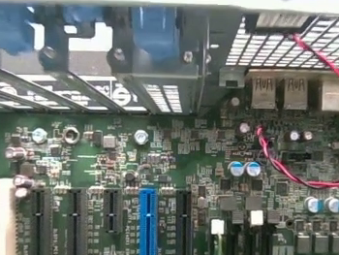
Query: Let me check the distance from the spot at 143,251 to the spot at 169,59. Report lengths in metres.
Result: 0.133 m
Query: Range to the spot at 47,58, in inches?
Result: 4.8 in
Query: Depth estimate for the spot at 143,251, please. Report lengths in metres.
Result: 0.213 m
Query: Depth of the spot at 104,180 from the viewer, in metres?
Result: 0.227 m
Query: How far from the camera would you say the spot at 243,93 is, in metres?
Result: 0.223 m
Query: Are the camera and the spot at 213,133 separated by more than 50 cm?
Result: No
